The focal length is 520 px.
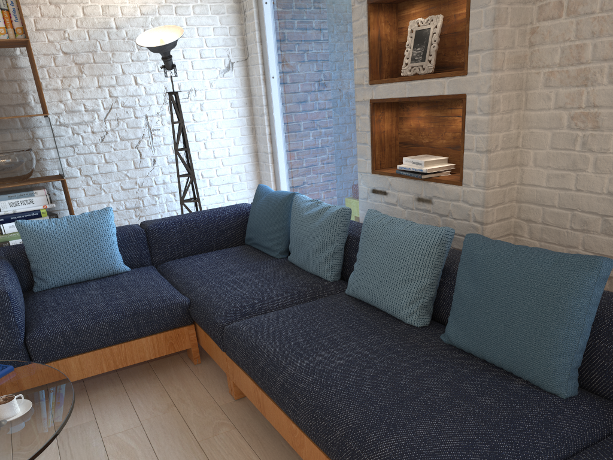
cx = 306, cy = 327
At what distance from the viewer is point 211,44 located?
4.06m

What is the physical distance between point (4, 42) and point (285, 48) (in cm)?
183

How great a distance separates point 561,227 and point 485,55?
2.41 ft

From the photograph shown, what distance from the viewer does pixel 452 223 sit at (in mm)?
2404

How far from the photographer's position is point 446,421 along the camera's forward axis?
149cm

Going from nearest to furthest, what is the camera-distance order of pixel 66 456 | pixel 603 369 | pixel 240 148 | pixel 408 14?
pixel 603 369 < pixel 66 456 < pixel 408 14 < pixel 240 148

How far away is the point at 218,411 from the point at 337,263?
37.8 inches

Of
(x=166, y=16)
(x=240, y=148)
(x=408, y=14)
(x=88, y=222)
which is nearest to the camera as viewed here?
(x=408, y=14)

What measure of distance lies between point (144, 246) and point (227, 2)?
215cm

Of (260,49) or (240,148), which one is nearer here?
(260,49)

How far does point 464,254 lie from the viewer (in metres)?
1.86

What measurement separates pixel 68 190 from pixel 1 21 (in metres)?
1.12

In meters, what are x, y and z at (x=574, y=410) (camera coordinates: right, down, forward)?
(0.78, 0.24, 1.52)

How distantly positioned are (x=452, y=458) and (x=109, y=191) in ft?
11.7

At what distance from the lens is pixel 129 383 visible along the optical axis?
275cm

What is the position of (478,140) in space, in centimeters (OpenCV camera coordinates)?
(71, -77, 215)

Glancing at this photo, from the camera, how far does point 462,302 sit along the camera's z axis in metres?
1.85

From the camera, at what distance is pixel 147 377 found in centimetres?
280

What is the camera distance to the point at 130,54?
3816 mm

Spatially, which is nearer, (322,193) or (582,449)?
(582,449)

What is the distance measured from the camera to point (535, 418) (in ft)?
4.87

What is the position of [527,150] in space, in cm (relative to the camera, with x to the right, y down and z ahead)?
(91, -73, 216)
